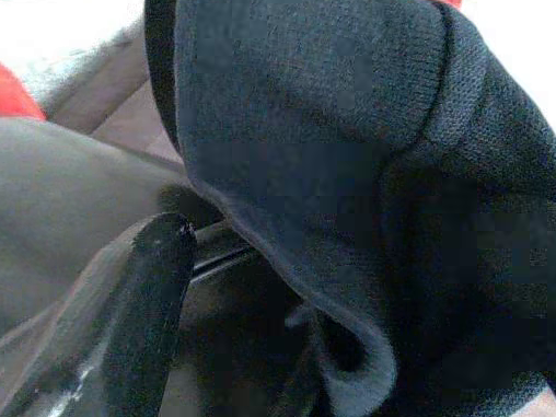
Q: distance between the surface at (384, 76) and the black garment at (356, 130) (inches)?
0.5 inches.
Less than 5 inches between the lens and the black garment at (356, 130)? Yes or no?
Yes.
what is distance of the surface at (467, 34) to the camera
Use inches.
3.3 inches.
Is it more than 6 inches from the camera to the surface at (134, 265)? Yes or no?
No.
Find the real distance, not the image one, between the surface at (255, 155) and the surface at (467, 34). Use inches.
1.9 inches.
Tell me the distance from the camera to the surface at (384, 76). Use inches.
3.4 inches.
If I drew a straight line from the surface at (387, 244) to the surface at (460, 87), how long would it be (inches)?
1.5 inches.
